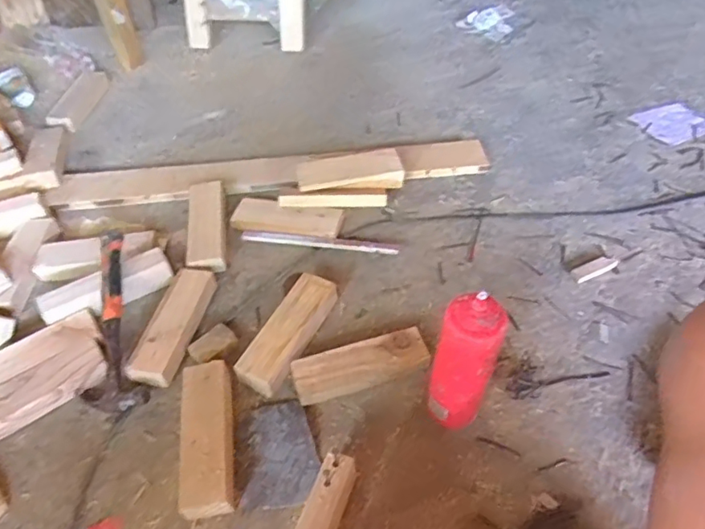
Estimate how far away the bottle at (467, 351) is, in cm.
65.6
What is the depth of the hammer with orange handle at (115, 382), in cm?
81.0
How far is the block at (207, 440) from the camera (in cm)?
71.6
